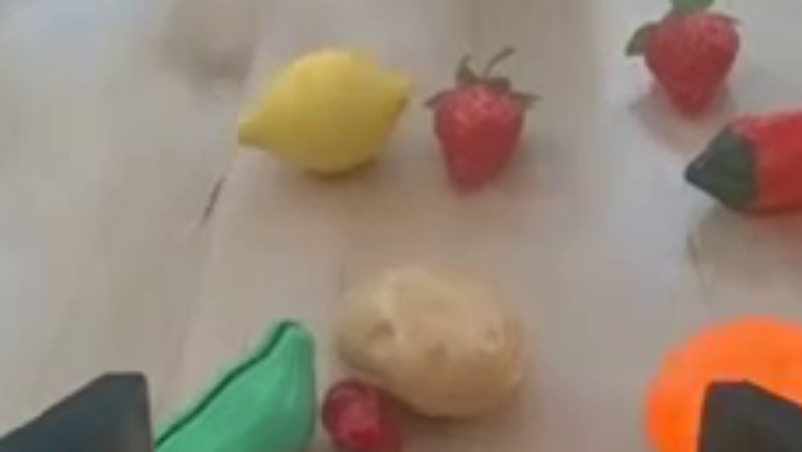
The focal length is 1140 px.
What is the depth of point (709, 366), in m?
0.28
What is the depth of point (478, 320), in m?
0.30
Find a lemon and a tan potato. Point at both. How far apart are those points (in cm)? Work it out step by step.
Lemon: pixel (323, 106), depth ~ 40.0 cm
Tan potato: pixel (425, 338), depth ~ 30.4 cm
Gap across the image ~ 8.0 cm
Depth gap = 40.0 - 30.4 = 9.6 cm
Distance = sqrt(gap across the image**2 + depth gap**2) = sqrt(8.0**2 + 9.6**2) = 12.5 cm
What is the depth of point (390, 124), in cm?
41.0
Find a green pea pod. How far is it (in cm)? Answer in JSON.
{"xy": [236, 446], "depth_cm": 29.9}
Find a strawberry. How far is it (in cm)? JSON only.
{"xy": [691, 36], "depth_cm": 40.5}
